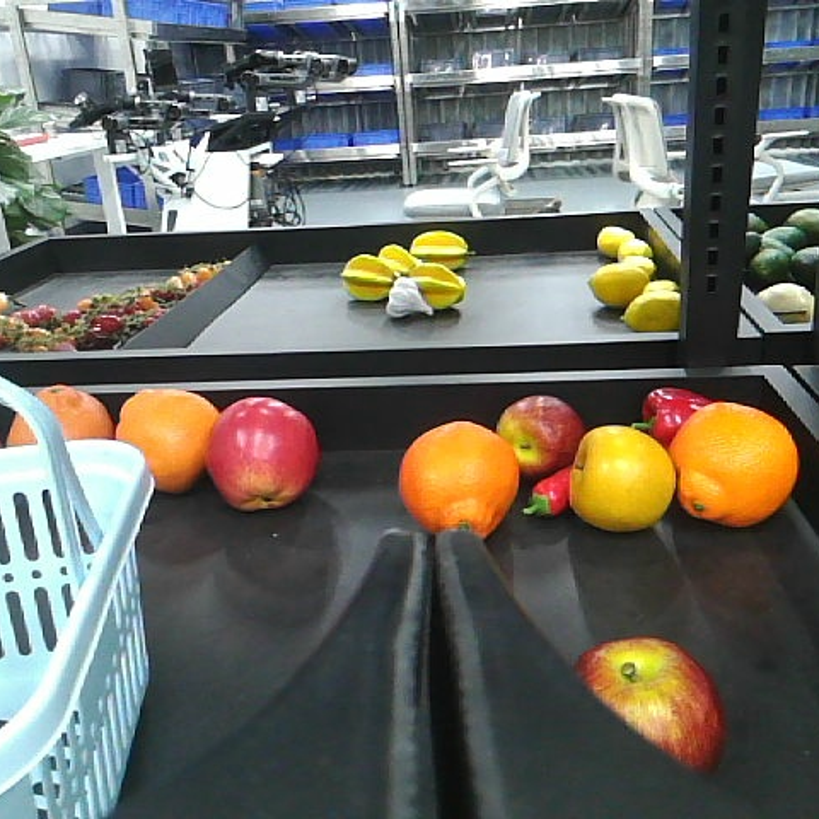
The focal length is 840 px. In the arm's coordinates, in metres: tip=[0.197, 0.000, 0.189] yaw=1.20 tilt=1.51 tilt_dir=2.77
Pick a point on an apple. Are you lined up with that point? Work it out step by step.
Apple: pixel (654, 697)
Where the gripper would land if it went straight down: below the picture
Gap right in the picture ~ 0.095 m
Gap up in the picture ~ 0.204 m
Picture right, in the arm's axes = (cos(yaw), sin(yaw)) = (cos(1.20), sin(1.20)) = (0.362, 0.932)
Picture up, in the arm's axes = (-sin(yaw), cos(yaw)) = (-0.932, 0.362)
Move = gap right * picture right + gap up * picture up = 0.095 * (0.362, 0.932) + 0.204 * (-0.932, 0.362) = (-0.156, 0.162) m
New position = tip + move = (0.197, 0.000) + (-0.156, 0.162) = (0.041, 0.162) m
Length of the move = sqrt((-0.156)**2 + 0.162**2) = 0.225 m
Lined up (within 0.02 m)? 0.225 >= 0.02, so no
